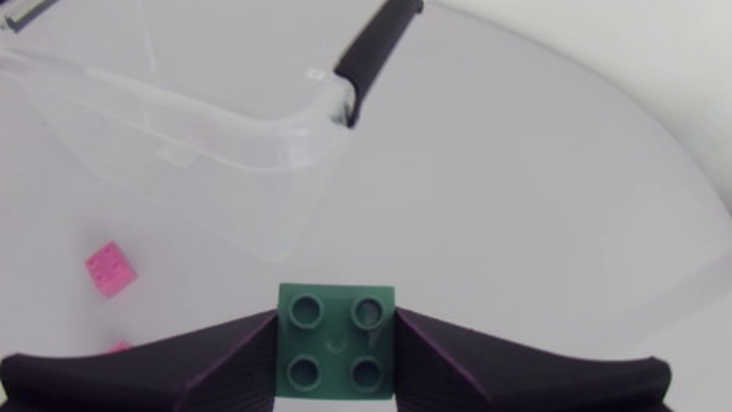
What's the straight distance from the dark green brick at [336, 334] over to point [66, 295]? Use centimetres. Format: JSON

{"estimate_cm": 27.7}

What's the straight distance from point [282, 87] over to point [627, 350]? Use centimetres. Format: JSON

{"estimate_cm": 41.9}

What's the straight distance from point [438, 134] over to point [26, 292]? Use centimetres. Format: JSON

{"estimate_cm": 42.5}

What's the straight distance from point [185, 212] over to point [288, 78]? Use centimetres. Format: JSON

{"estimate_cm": 14.8}

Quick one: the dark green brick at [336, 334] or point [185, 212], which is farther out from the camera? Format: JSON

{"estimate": "point [185, 212]"}

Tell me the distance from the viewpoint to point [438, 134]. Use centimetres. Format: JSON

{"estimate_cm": 38.8}

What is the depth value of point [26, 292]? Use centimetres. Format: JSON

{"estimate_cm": 22.9}

